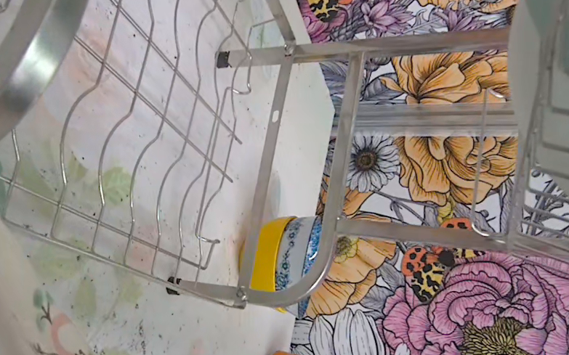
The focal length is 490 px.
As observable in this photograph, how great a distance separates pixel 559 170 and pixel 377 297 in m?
0.680

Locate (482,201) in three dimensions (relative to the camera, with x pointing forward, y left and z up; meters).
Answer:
(0.879, -0.331, -0.043)

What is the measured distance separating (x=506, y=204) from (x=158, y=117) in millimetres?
653

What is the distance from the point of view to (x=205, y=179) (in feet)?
1.681

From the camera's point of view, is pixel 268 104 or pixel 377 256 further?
pixel 377 256

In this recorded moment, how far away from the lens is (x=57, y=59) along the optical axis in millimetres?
139

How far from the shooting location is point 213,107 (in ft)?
1.725

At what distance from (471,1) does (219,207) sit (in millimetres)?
454

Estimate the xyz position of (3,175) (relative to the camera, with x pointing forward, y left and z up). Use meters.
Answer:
(0.283, 0.172, 0.001)

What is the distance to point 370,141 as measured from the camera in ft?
3.263

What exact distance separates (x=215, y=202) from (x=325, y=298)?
42.5cm

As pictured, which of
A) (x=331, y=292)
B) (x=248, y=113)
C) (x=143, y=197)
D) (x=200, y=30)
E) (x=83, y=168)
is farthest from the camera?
(x=331, y=292)

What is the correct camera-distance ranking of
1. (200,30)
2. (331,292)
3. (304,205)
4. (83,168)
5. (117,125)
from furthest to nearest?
(331,292)
(304,205)
(200,30)
(117,125)
(83,168)

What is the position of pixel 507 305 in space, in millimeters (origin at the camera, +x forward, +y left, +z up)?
(796, -345, -191)

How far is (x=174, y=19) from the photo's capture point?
451mm

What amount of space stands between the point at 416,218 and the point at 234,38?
1.610 ft

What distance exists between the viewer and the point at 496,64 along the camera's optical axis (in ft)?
2.733

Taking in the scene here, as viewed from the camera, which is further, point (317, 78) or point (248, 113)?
point (317, 78)

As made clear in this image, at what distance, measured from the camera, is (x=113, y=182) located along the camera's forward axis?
0.377 metres

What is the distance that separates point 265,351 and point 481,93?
55.1 cm

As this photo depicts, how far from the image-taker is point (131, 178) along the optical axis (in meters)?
0.397

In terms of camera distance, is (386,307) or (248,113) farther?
(386,307)

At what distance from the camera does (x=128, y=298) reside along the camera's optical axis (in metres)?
0.395
